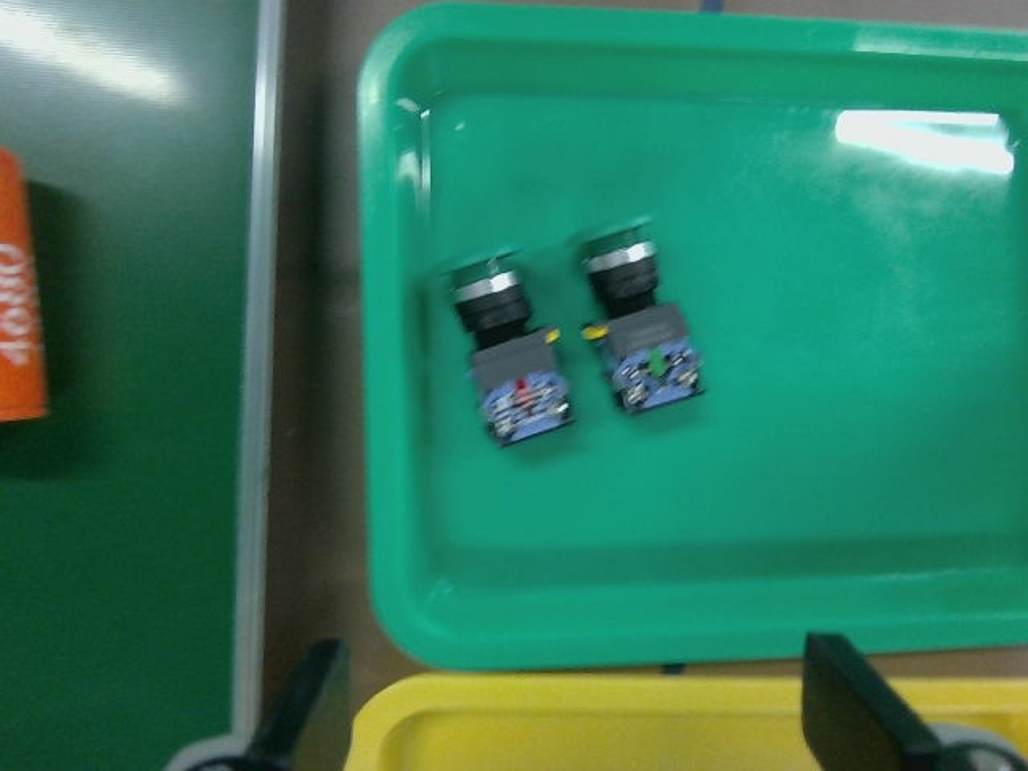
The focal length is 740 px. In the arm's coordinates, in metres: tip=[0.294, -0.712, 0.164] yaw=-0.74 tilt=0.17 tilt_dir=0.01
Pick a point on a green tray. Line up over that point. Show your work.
Green tray: at (826, 169)
Where the gripper would land: (500, 529)
Gap right in the picture: about 0.147 m
Gap up in the picture: about 0.158 m
Picture right, in the arm's axes = (cos(yaw), sin(yaw)) = (cos(-0.74), sin(-0.74)) = (0.738, -0.674)
Picture up, in the arm's axes = (-sin(yaw), cos(yaw)) = (0.674, 0.738)
Move = gap right * picture right + gap up * picture up = 0.147 * (0.738, -0.674) + 0.158 * (0.674, 0.738) = (0.215, 0.018) m
New position = tip + move = (0.294, -0.712) + (0.215, 0.018) = (0.509, -0.694) m
Length of the move = sqrt(0.215^2 + 0.018^2) = 0.216 m
Lined up before the move (within 0.02 m)? 0.216 >= 0.02, so no
